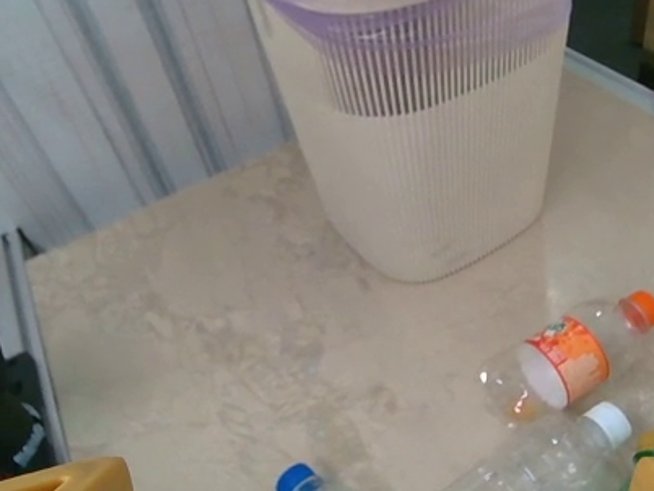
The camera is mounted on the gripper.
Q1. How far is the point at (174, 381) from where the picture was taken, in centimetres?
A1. 59.0cm

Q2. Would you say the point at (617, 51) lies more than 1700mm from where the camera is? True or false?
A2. True

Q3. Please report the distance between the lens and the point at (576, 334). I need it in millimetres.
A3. 464mm

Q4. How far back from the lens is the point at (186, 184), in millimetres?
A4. 878mm

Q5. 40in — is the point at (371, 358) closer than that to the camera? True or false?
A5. True

